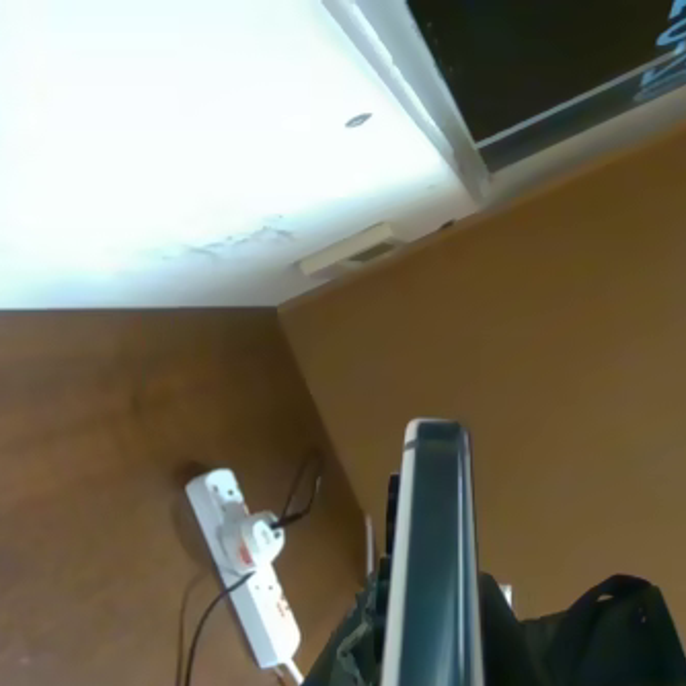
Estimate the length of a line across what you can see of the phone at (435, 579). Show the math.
Real size ≈ 1.0 cm
Endpoints: (389, 579), (477, 579)
Size in the image = 477 - 389 = 88 px
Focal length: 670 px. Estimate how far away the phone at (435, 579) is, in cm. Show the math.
Depth = focal length * real size / size in the image = 670 * 1.0 / 88 = 7.6 cm
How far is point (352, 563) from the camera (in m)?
0.964
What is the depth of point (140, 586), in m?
0.559
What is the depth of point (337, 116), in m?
0.424
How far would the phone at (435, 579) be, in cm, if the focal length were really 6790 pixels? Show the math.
Depth = focal length * real size / size in the image = 6790 * 1.0 / 88 = 77.2 cm
